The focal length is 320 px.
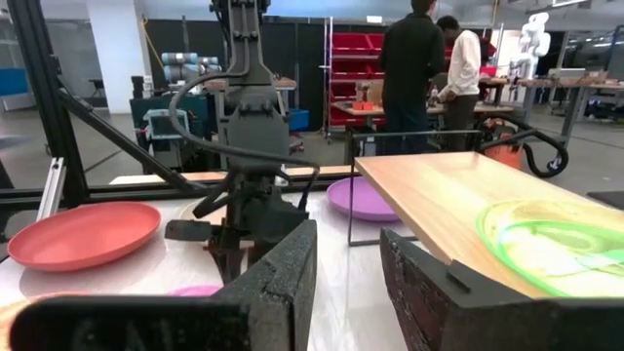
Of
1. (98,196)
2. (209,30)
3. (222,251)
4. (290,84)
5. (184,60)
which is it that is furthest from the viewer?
(209,30)

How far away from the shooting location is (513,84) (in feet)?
9.601

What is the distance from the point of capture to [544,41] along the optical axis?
271.5 centimetres

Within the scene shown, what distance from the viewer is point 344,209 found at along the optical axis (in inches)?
23.31

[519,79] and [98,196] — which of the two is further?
[519,79]

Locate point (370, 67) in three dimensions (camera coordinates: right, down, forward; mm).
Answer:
(686, -1330, 3834)

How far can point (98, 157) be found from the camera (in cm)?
334.3

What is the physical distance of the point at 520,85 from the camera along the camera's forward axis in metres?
2.891

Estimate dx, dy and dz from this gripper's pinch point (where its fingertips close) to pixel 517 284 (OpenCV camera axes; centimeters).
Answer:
(11.6, 4.8, 8.5)

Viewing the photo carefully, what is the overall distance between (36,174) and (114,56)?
2.052 meters

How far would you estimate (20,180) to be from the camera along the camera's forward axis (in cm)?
267.4

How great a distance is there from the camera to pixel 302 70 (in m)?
3.774

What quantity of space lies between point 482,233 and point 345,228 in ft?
1.046

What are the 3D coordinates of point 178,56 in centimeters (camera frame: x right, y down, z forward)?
(-103.8, -93.1, 241.3)

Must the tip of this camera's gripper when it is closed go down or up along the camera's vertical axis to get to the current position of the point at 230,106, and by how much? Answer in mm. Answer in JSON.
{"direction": "up", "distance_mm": 103}

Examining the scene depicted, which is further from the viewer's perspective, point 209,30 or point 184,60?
point 209,30

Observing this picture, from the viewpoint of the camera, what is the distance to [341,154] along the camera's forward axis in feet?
11.479

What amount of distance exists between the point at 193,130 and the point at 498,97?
288.1 cm

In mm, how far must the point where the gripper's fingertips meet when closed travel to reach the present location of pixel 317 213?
503

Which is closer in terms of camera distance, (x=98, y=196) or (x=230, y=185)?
(x=230, y=185)

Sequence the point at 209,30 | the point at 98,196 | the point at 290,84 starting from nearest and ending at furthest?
the point at 98,196 < the point at 290,84 < the point at 209,30

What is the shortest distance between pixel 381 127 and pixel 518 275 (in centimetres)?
290.6

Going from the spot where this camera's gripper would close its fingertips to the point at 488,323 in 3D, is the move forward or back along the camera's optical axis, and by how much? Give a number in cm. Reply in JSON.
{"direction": "back", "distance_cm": 6.1}

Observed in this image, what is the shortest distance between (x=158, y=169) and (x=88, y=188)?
0.160 metres

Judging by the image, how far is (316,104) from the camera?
3.895m

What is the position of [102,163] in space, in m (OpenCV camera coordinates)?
(-2.176, -0.141, 3.225)

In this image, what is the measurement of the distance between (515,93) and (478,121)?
614 mm
